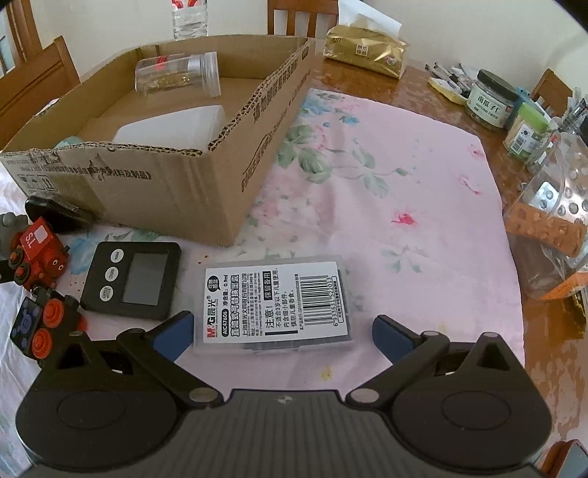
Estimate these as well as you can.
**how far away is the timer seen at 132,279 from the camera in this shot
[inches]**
6.0in

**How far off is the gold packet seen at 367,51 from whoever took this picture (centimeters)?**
32.5cm

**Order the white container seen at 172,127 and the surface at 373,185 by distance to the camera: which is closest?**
the white container seen at 172,127

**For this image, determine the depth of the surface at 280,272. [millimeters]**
162mm

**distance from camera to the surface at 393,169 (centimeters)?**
21.9cm

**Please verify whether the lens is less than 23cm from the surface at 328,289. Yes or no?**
yes

